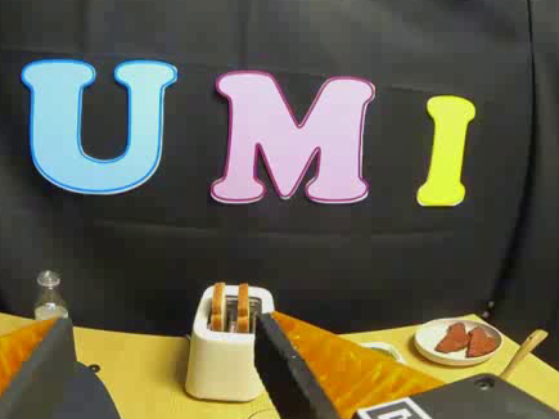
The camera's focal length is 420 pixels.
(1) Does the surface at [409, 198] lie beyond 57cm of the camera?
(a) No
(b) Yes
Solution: (b) Yes
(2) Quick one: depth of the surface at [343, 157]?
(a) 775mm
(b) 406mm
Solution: (a) 775mm
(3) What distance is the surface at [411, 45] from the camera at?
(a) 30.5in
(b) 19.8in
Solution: (a) 30.5in
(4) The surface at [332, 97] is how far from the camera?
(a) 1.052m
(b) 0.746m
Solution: (b) 0.746m
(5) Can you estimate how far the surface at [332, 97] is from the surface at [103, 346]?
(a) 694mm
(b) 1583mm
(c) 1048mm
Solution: (a) 694mm
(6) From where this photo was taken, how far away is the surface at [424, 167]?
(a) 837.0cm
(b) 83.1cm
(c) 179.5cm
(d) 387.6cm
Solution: (b) 83.1cm
